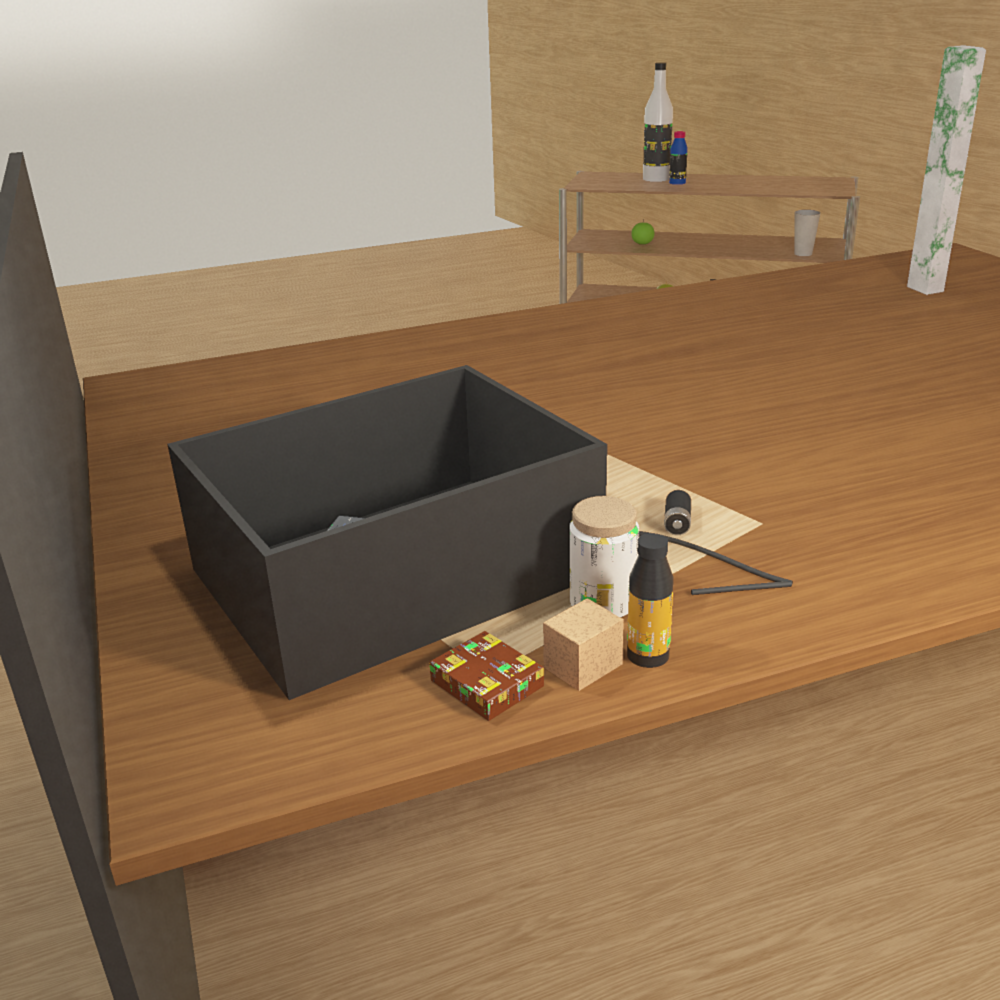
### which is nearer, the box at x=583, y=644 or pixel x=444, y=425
the box at x=583, y=644

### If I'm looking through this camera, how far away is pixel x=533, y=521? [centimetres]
113.3 centimeters

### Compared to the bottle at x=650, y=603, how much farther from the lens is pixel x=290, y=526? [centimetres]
27.6 centimeters

